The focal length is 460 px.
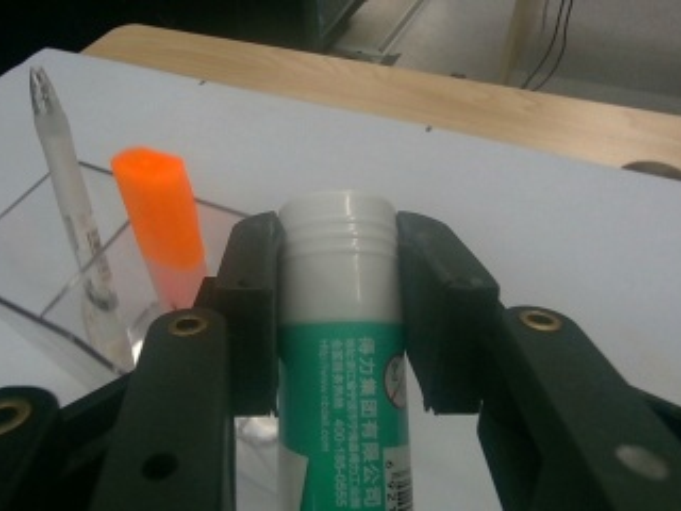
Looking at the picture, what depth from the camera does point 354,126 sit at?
0.345 meters

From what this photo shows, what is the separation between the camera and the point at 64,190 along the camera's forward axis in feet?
0.552

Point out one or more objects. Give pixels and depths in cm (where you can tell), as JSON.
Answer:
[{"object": "marker", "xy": [162, 224], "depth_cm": 14.8}, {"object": "slim clear pen", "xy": [71, 201]}]

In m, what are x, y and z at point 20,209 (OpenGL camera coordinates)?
(-0.119, 0.017, -0.162)

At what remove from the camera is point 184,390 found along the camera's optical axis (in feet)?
0.188

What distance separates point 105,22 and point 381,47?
1.040 m

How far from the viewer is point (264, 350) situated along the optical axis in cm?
7.7

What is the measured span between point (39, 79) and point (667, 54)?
205.7cm

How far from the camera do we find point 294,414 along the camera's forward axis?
88 millimetres

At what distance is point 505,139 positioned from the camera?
361mm

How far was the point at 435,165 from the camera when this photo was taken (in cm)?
31.5

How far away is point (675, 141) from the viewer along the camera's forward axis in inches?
13.90

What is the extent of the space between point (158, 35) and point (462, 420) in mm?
498

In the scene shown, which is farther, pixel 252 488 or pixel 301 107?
pixel 301 107

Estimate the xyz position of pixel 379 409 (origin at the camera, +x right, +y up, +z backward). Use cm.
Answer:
(0.7, -2.9, -8.7)

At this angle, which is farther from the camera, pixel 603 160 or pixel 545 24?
pixel 545 24

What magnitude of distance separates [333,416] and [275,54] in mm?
442
